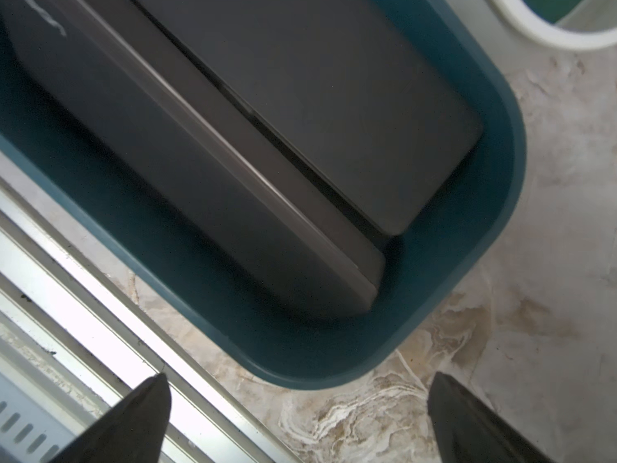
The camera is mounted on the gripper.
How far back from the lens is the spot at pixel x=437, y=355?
Looks like 8.1 in.

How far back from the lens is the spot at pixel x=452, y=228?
Looks like 5.9 in.

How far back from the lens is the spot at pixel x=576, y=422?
Looks like 8.7 in.

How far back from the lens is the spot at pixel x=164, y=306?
Looks like 7.3 in.

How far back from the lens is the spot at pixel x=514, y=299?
Looks like 8.1 in.

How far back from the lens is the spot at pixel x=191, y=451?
Looks like 7.7 in.

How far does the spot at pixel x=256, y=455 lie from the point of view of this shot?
It's roughly 7.9 in from the lens.

